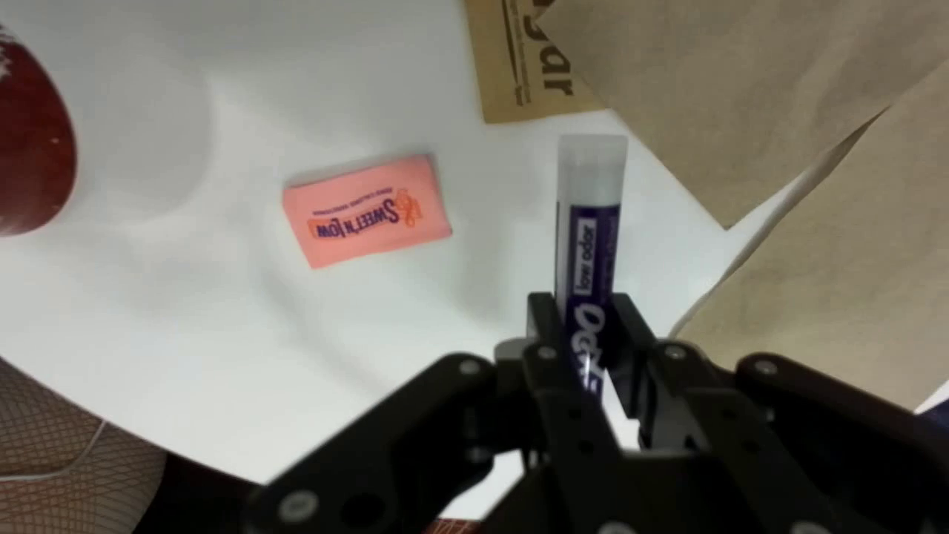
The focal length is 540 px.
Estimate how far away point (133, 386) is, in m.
0.25
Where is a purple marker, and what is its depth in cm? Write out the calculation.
Location: (591, 154)
Edges: (556, 261), (614, 266)
Size in pixels = √((614 − 556)² + (266 − 261)²) = 58 px
Real size ≈ 1.6 cm
Distance = focal length × real size ÷ size in pixels = 540 × 1.6 ÷ 58 = 14.9 cm
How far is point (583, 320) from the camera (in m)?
0.16
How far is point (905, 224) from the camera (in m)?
0.21
